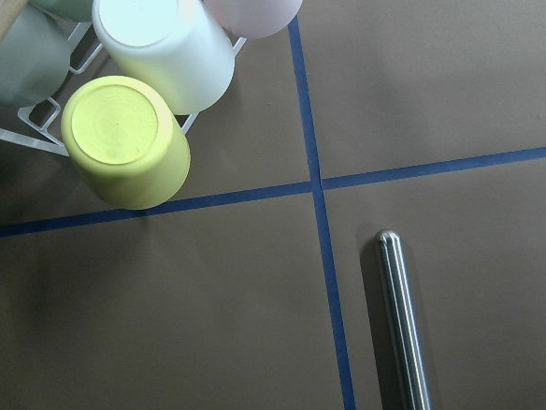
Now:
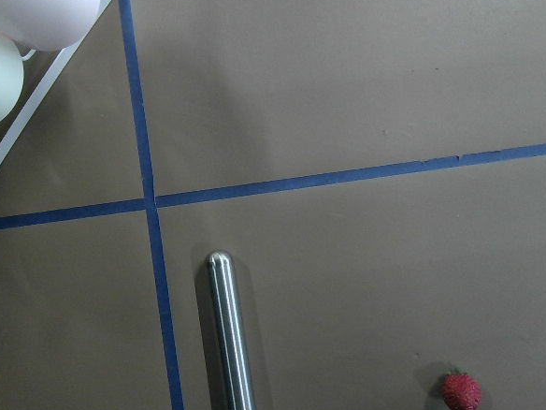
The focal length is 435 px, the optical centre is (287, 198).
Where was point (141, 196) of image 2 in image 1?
[308, 179]
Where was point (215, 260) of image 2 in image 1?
[386, 238]
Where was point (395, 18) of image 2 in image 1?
[545, 8]
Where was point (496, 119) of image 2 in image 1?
out of view
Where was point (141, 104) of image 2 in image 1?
[306, 92]
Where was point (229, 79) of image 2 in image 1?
[389, 67]
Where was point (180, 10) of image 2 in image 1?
[342, 4]
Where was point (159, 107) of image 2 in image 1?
[323, 95]
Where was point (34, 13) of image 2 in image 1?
[269, 1]
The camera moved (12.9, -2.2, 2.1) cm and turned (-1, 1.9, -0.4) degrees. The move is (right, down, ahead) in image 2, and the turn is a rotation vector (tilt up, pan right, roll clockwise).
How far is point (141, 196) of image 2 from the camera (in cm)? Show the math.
Same point in image 1: (308, 179)
Lens distortion: small
Corrected for the turn = (308, 179) rotated by (1, -1.9, 0.4) degrees = (294, 172)
Disparity in x = 294 − 141 = 153 px
Pixels from centre = 294 − 287 = 7 px
Depth = (focal length × move right − pixels from centre × move ahead) ÷ disparity = (435 × 12.9 − 7 × 2.1) ÷ 153 = (5611.5 − 14.7) ÷ 153 = 5596.8 ÷ 153 = 36.6 cm
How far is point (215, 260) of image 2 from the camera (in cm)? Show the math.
Same point in image 1: (386, 238)
Lens distortion: small
Corrected for the turn = (386, 238) rotated by (1, -1.9, 0.4) degrees = (371, 231)
Disparity in x = 371 − 215 = 156 px
Pixels from centre = 371 − 287 = 84 px
Depth = (focal length × move right − pixels from centre × move ahead) ÷ disparity = (435 × 12.9 − 84 × 2.1) ÷ 156 = (5611.5 − 176.4) ÷ 156 = 5435.1 ÷ 156 = 34.8 cm
